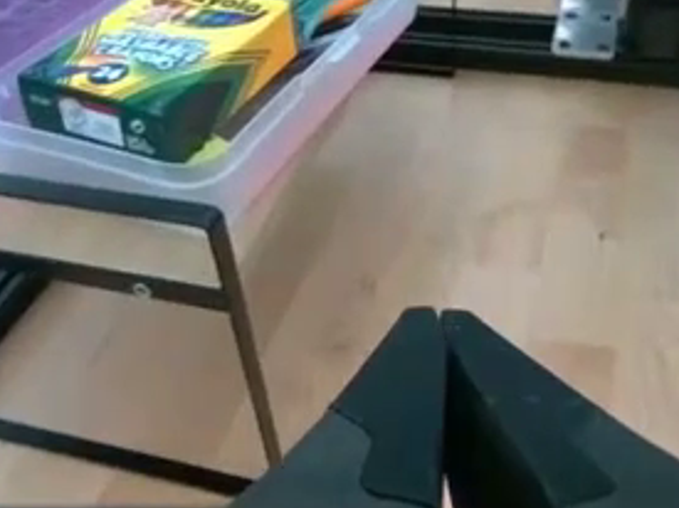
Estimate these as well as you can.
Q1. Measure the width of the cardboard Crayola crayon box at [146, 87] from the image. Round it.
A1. 11 cm.

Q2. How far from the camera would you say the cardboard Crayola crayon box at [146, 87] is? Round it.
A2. 31 cm.

